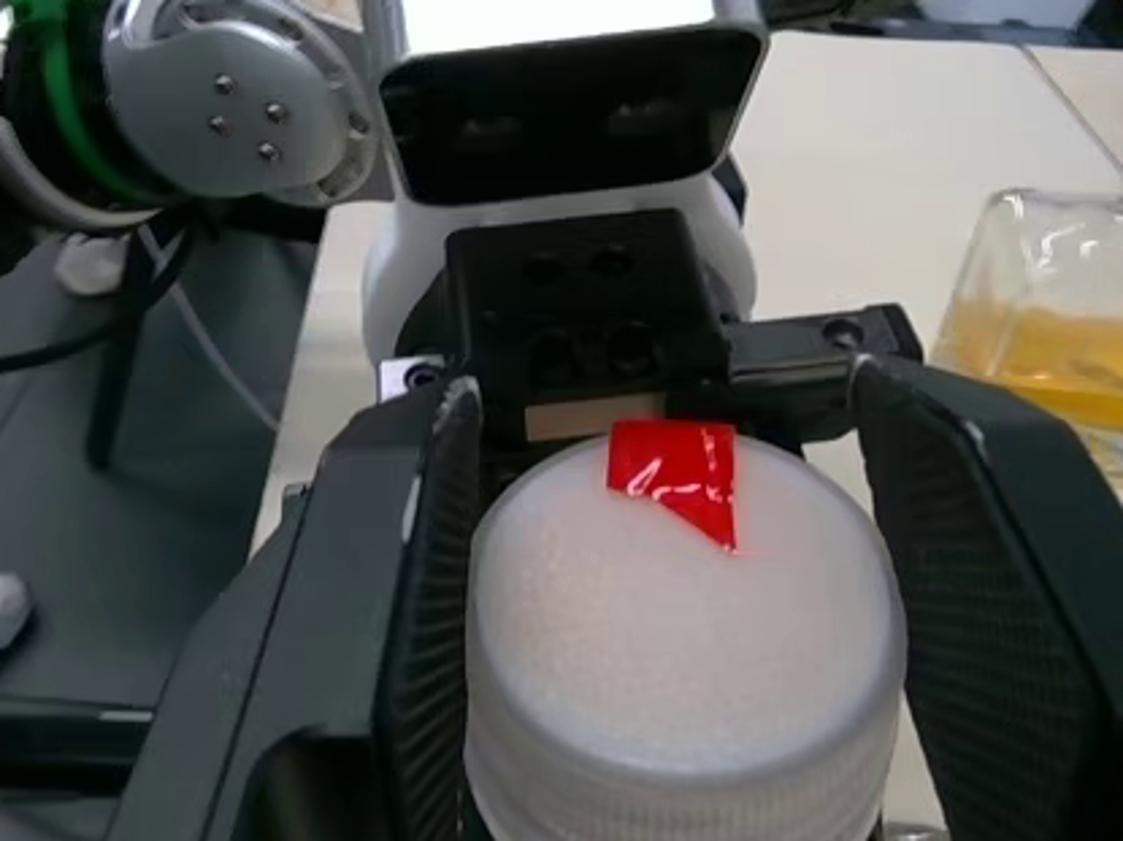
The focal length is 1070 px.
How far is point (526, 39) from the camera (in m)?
0.101
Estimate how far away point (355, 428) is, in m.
0.087
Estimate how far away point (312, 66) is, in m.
0.222
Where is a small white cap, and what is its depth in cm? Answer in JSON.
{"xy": [683, 699], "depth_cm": 8.1}
